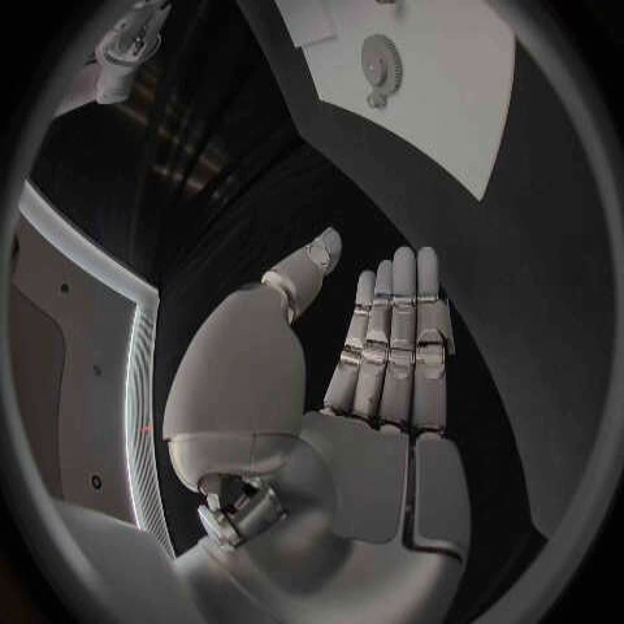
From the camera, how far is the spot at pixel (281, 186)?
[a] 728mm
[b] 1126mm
[b] 1126mm
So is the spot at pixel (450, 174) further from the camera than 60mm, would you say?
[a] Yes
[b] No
[a] Yes
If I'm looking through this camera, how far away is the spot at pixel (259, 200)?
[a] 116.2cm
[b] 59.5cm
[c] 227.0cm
[a] 116.2cm
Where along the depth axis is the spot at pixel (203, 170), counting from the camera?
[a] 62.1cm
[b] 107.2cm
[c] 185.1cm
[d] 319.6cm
[b] 107.2cm
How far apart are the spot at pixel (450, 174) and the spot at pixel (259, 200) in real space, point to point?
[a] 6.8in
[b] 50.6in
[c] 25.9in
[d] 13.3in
[b] 50.6in
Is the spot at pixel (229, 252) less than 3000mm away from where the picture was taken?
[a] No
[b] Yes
[b] Yes
